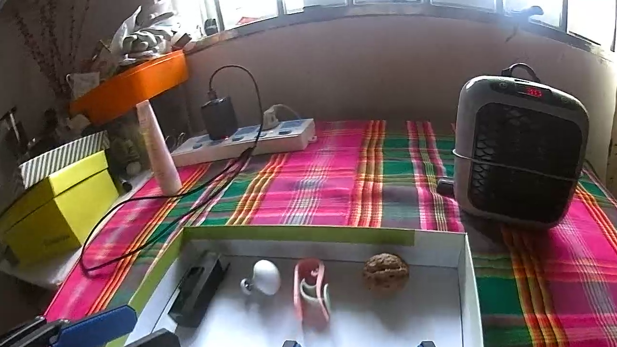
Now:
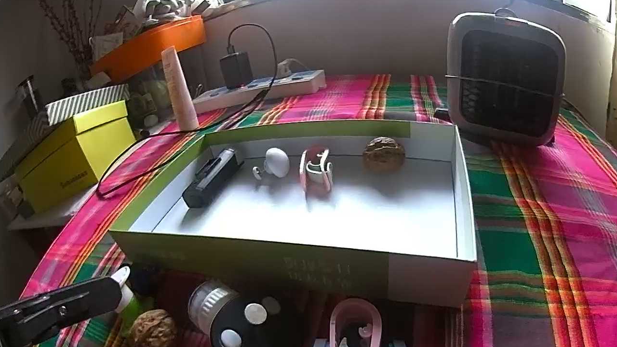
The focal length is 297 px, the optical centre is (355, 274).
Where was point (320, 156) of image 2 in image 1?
[315, 275]
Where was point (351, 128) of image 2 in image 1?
[348, 234]
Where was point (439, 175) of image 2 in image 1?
[446, 293]
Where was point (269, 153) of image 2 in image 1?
[257, 269]
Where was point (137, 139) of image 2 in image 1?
[119, 194]
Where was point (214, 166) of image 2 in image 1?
[198, 279]
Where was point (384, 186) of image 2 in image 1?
[387, 313]
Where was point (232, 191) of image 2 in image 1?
[220, 308]
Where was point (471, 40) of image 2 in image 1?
[487, 115]
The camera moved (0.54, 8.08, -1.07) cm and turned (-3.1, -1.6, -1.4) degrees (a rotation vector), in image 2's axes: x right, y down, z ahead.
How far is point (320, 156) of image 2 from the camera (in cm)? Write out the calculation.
In image 1: (315, 275)
Lens distortion: too large to triangulate
Estimated depth ≈ 21.8 cm
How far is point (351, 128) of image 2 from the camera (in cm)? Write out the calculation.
In image 1: (348, 234)
Lens distortion: too large to triangulate
Estimated depth ≈ 22.5 cm
